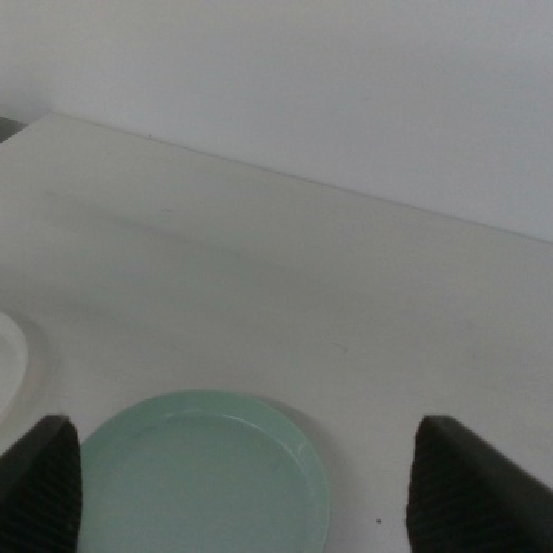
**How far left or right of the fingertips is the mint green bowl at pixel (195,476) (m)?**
Best guess: 0.019 meters to the left.

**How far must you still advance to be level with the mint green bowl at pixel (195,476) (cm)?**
31.5 centimeters along the approach axis.

